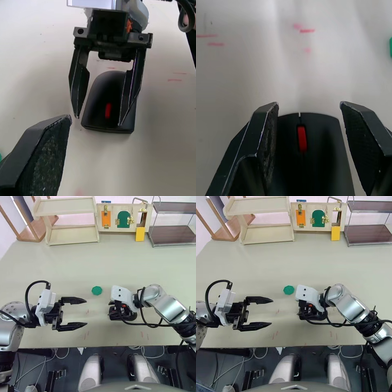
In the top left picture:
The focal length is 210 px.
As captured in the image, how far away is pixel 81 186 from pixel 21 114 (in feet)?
0.399

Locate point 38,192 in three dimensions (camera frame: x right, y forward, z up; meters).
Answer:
(-0.018, 0.068, -0.029)

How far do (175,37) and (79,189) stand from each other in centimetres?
35.4

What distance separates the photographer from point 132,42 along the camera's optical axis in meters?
0.185

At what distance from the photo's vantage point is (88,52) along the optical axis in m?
0.222

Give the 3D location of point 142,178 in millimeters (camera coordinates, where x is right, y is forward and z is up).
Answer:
(41, 191, -75)

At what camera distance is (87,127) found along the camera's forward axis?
0.759ft

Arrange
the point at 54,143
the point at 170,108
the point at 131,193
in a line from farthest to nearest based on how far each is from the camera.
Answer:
the point at 170,108 → the point at 131,193 → the point at 54,143

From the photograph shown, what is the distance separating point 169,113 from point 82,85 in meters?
0.112

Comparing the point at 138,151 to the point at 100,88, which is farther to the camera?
the point at 100,88

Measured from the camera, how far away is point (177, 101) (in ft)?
0.879

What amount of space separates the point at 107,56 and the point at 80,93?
49 mm

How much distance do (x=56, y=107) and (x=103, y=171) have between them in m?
0.107

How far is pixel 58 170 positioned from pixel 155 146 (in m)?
0.152

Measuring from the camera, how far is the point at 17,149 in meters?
0.068

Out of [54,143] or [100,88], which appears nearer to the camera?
[54,143]

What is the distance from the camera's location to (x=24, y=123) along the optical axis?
0.250m

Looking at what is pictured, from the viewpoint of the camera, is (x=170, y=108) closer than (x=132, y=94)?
No

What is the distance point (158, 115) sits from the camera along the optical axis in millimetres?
250

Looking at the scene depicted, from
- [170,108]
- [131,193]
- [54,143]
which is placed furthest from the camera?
[170,108]

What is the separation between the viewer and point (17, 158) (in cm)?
6.5

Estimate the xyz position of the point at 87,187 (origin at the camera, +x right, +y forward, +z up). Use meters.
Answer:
(-0.009, 0.188, -0.080)

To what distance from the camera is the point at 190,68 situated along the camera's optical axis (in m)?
0.327
